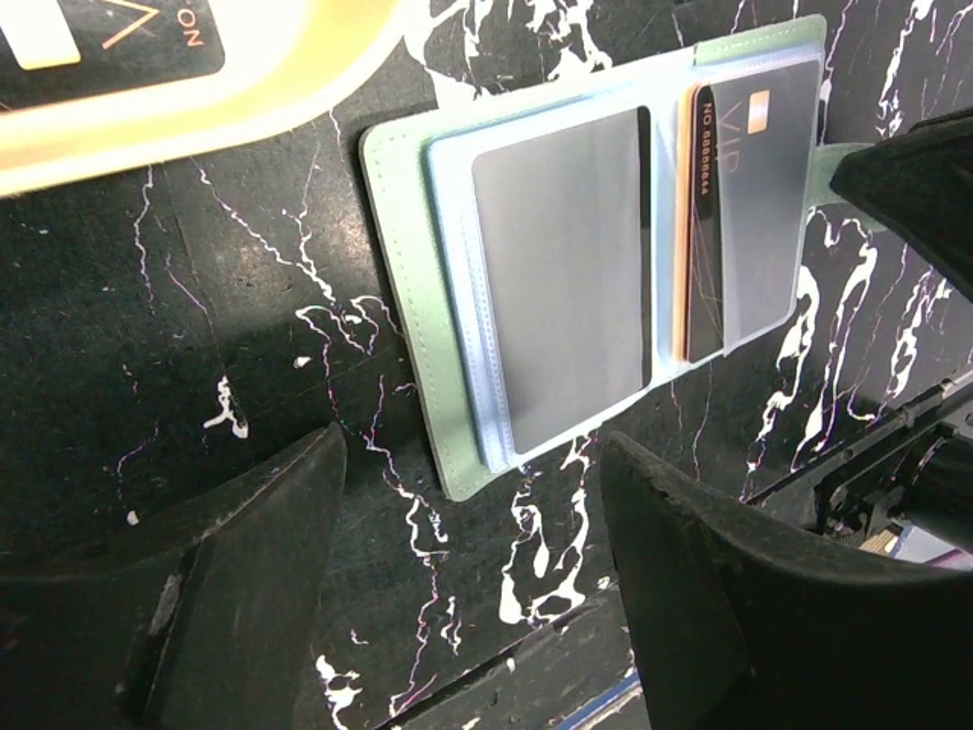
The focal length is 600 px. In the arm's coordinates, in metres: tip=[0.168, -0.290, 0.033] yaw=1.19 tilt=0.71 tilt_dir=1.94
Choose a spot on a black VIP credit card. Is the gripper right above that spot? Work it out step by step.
Black VIP credit card: pixel (66, 49)
Where the gripper would land: (442, 423)
Offset right in the picture ≈ -0.067 m
Offset up in the picture ≈ 0.085 m
Picture right, in the arm's axes = (cos(yaw), sin(yaw)) = (cos(1.19), sin(1.19)) = (0.372, 0.928)
Picture up, in the arm's axes = (-sin(yaw), cos(yaw)) = (-0.928, 0.372)
Move = offset right * picture right + offset up * picture up = -0.067 * (0.372, 0.928) + 0.085 * (-0.928, 0.372) = (-0.104, -0.031) m
Goal = tip + move = (0.168, -0.290) + (-0.104, -0.031) = (0.064, -0.321) m
Distance to move = sqrt((-0.104)^2 + (-0.031)^2) = 0.109 m
Lined up (within 0.02 m)? 0.109 >= 0.02, so no
